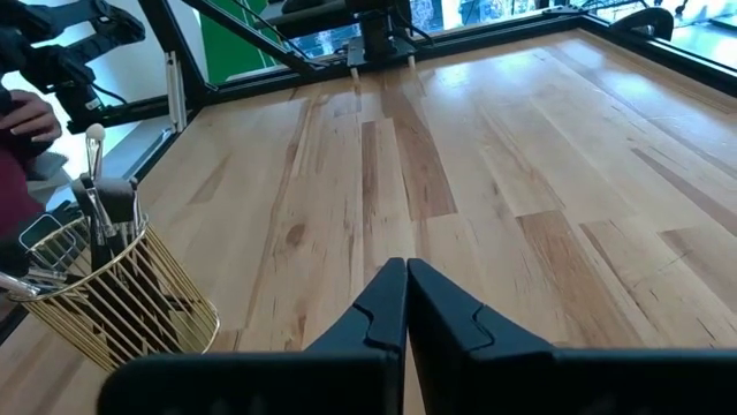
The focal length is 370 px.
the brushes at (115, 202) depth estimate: 22 centimeters.
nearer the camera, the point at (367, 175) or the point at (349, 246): The point at (349, 246).
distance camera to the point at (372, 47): 68 centimeters.
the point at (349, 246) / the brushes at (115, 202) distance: 18 centimeters.
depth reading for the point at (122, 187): 22 centimeters.
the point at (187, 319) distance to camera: 26 centimeters.
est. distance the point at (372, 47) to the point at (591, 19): 38 centimeters.
